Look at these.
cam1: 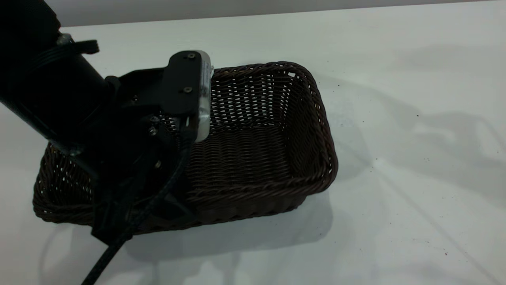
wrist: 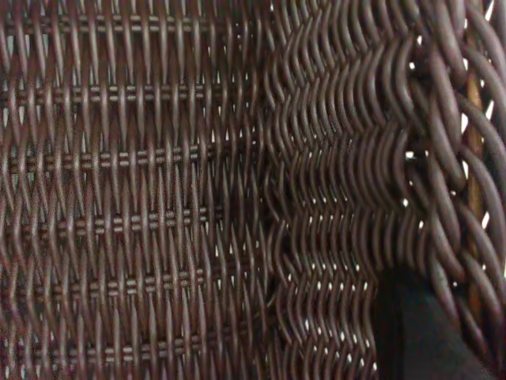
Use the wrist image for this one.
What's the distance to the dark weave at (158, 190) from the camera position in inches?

8.3 inches

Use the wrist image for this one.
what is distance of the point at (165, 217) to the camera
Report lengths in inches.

8.3 inches

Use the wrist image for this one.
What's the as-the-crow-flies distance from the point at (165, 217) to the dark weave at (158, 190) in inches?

0.5 inches

